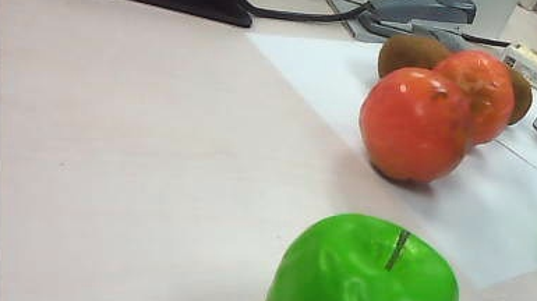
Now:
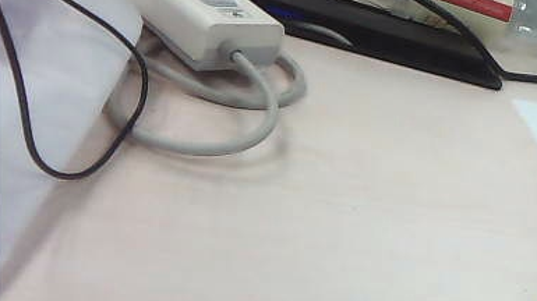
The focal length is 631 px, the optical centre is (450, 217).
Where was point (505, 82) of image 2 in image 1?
[256, 19]
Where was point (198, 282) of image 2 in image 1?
out of view
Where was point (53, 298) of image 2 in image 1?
out of view
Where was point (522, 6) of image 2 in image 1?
out of view
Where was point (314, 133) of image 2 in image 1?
[11, 78]
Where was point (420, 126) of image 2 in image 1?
[154, 67]
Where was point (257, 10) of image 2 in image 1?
out of view
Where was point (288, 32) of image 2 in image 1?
out of view
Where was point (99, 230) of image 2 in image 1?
out of view
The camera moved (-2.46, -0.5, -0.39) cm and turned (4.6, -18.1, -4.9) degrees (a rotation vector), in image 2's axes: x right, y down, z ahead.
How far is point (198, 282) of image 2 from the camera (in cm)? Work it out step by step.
Match in image 1: out of view, so can't triangulate
Depth ≈ 27.9 cm
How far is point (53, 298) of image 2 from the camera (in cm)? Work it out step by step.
Match in image 1: out of view, so can't triangulate
Depth ≈ 24.8 cm
